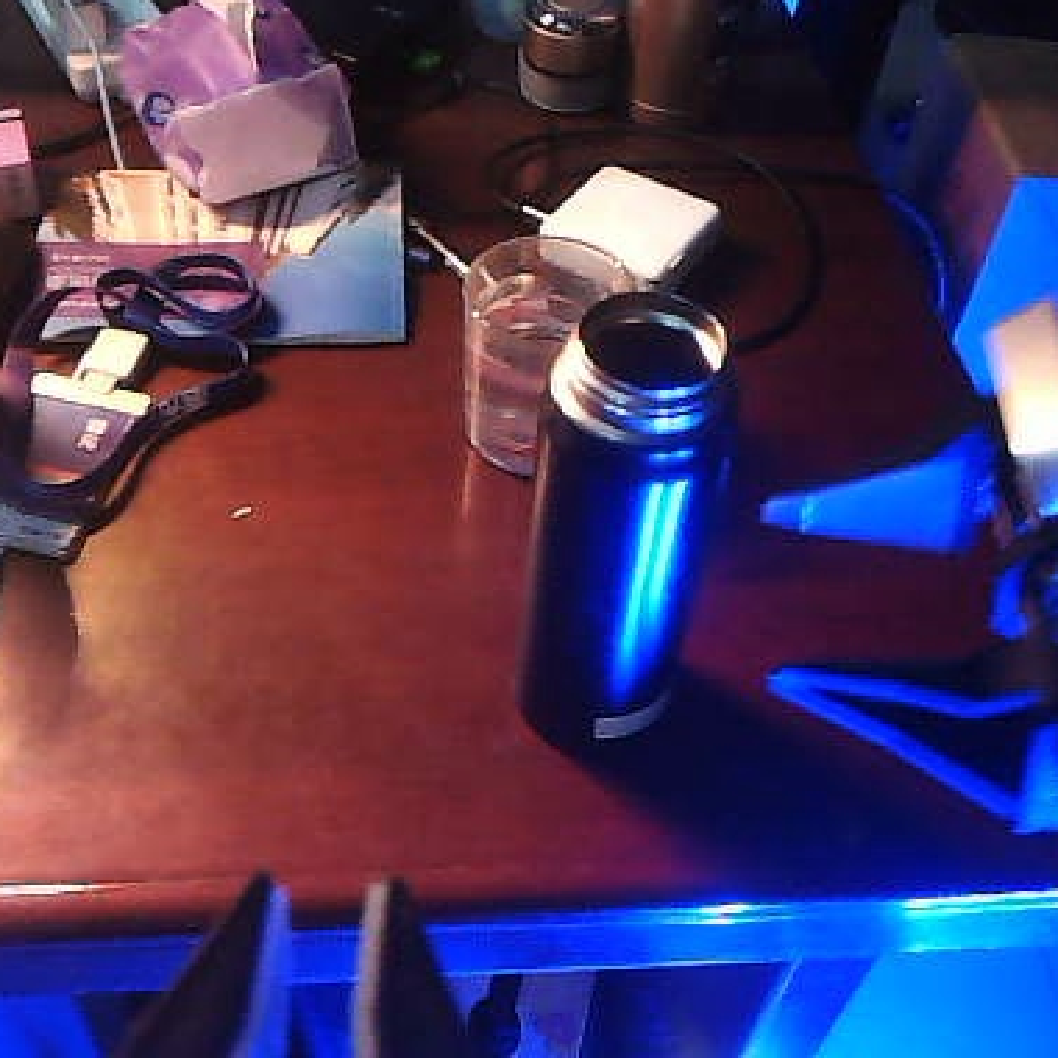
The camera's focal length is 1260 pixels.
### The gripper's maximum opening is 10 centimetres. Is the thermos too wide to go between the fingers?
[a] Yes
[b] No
b

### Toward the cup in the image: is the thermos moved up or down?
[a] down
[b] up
b

